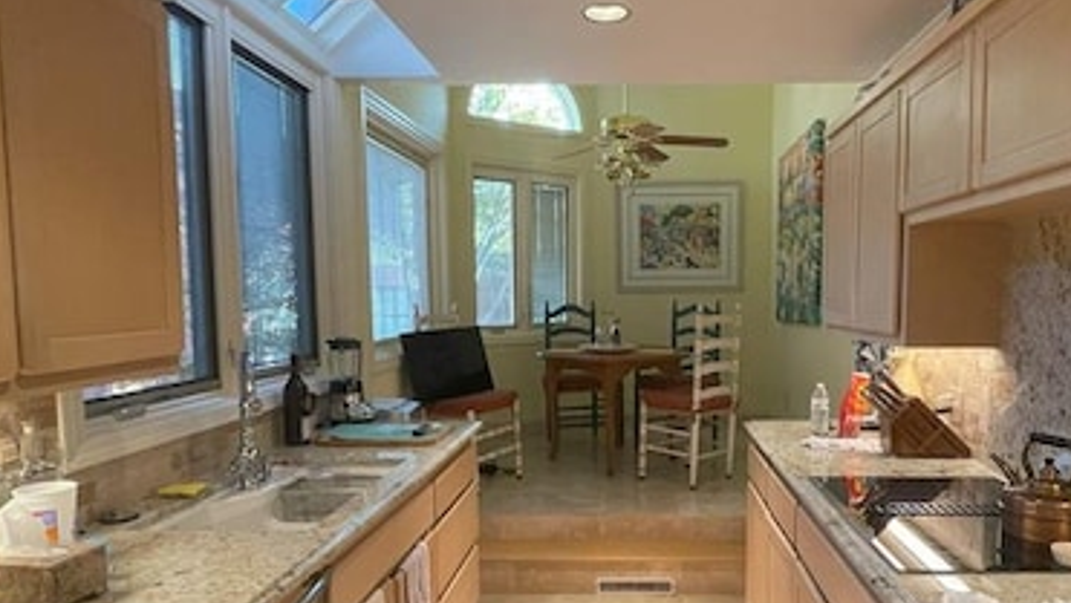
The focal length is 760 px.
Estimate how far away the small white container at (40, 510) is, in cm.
133.3
